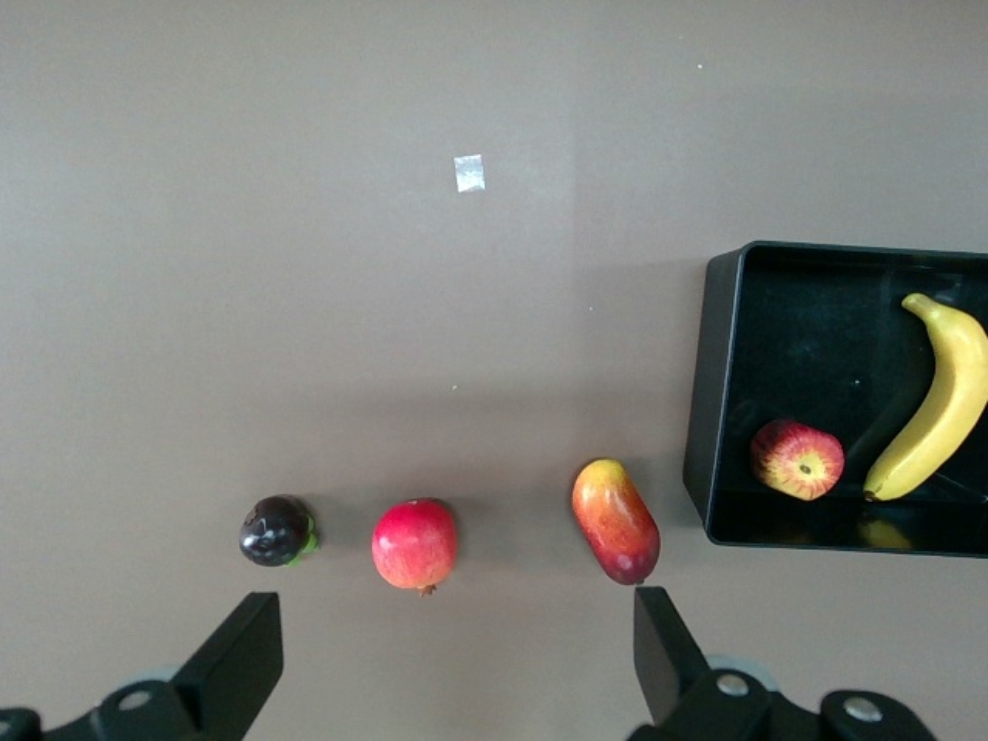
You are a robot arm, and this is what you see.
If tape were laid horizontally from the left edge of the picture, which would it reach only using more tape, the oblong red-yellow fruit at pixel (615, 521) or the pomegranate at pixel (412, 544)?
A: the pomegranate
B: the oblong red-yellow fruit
B
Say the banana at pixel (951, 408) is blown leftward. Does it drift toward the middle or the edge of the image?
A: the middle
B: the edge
A
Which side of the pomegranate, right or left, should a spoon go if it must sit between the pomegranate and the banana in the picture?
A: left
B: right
B
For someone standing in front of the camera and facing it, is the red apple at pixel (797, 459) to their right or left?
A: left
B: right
A
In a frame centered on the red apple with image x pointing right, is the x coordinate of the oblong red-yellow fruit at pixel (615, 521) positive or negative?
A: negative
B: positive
A
